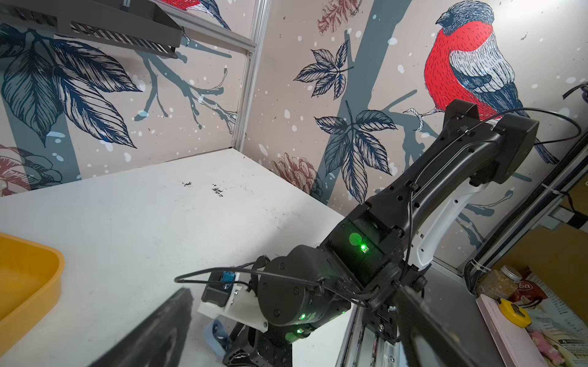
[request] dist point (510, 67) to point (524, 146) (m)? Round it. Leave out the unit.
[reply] 0.44
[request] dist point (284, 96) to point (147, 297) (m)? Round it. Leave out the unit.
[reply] 0.72
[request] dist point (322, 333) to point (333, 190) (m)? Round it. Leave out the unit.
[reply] 0.51
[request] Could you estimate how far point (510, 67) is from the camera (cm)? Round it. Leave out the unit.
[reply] 51
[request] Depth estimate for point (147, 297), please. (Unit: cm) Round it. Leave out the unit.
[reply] 36
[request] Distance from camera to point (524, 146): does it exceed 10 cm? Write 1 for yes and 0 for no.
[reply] 1
